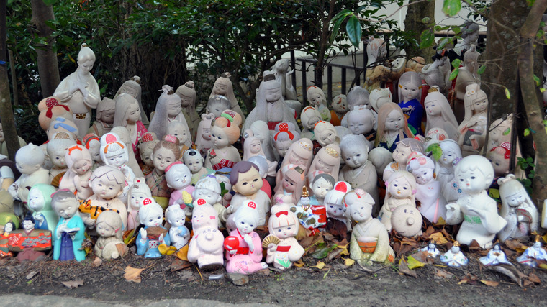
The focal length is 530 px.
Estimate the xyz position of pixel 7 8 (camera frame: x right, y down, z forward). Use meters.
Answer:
(-3.65, -1.98, 7.25)

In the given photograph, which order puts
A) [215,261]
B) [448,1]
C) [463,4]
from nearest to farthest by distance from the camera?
[448,1]
[215,261]
[463,4]

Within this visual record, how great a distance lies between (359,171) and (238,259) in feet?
4.68

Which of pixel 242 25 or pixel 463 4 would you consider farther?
pixel 463 4

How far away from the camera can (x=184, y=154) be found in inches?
187

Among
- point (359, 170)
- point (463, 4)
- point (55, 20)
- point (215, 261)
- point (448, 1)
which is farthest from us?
point (463, 4)

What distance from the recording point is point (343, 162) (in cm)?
483

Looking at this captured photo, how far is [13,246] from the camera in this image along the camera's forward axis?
4086 millimetres

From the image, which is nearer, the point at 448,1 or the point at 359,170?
the point at 448,1

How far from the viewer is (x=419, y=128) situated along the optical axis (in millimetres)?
5752

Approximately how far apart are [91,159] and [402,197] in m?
2.54

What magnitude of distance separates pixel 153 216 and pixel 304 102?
485 centimetres

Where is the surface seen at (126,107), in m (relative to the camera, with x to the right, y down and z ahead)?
(-1.47, -0.46, 5.27)

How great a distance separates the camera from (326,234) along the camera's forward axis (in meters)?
4.17

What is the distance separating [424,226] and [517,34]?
182 cm

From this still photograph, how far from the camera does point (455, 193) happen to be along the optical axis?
13.9 ft

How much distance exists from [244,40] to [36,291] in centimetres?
382

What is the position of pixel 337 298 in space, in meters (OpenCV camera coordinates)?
(0.41, 0.94, 3.44)

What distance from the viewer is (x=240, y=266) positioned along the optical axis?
3.74 meters

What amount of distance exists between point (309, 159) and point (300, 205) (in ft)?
1.93

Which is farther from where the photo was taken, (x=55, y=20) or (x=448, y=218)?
(x=55, y=20)

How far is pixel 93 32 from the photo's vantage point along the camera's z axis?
22.0 ft

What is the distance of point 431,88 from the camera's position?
18.3 feet
